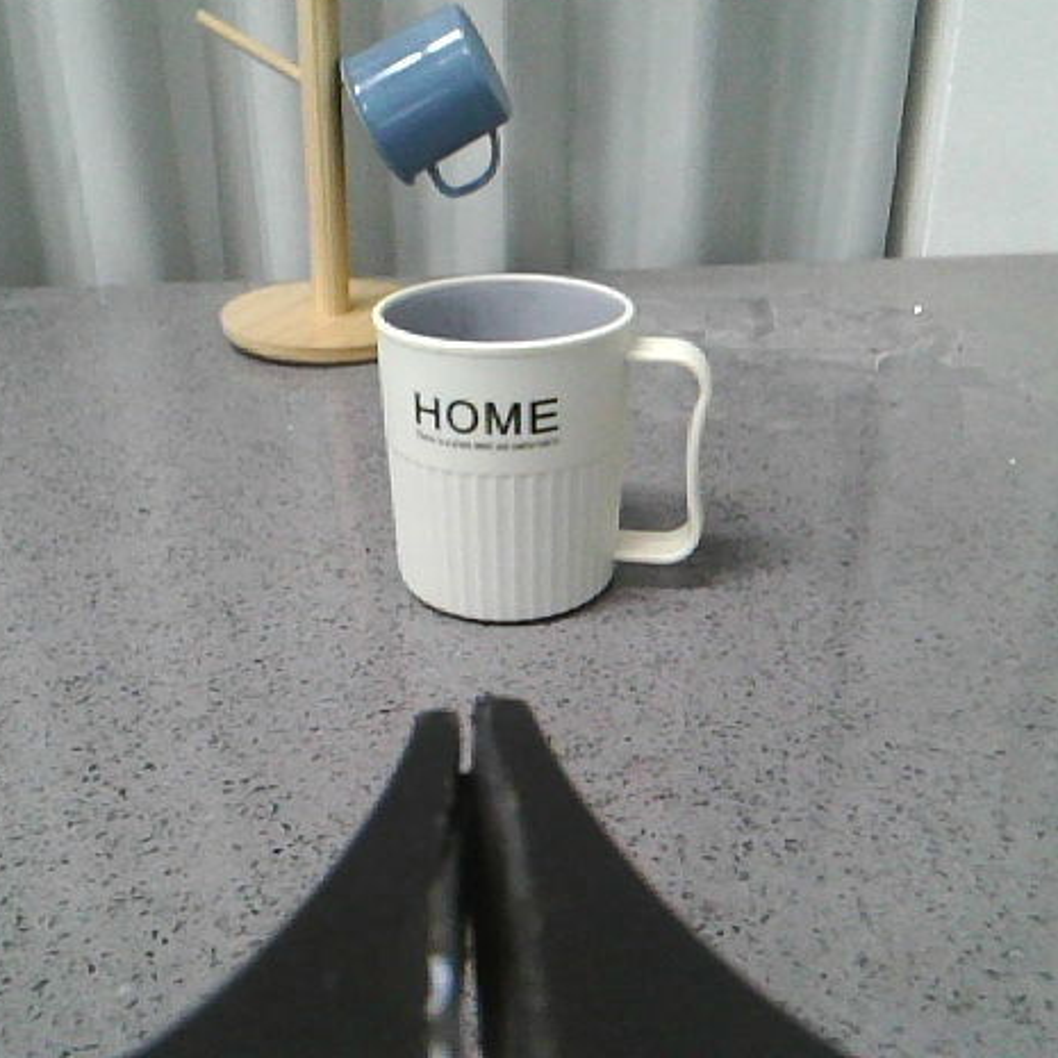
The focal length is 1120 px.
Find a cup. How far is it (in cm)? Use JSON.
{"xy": [506, 365], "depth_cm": 32.3}
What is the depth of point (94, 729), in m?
0.32
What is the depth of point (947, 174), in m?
0.76
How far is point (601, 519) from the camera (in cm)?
36.4
